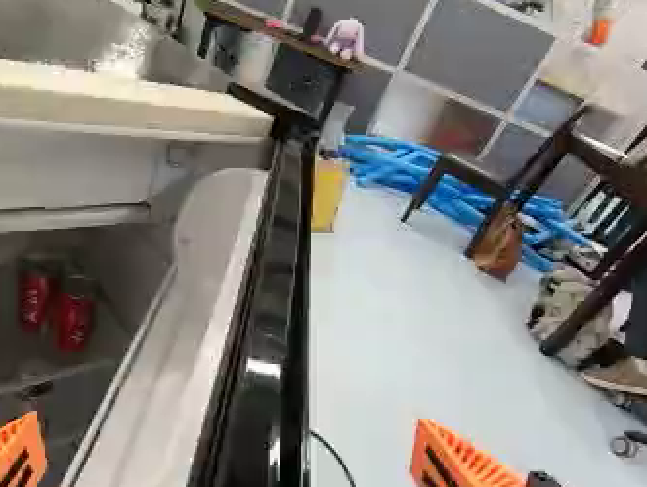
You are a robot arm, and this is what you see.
farther from viewpoint the spot at (577, 67) vs the spot at (515, 190): The spot at (577, 67)
camera depth of the spot at (233, 42): 3.35m
further back: the spot at (505, 20) or the spot at (610, 382): The spot at (505, 20)
the spot at (546, 253) camera distance: 3.57m
estimated depth of the spot at (434, 186): 3.42m
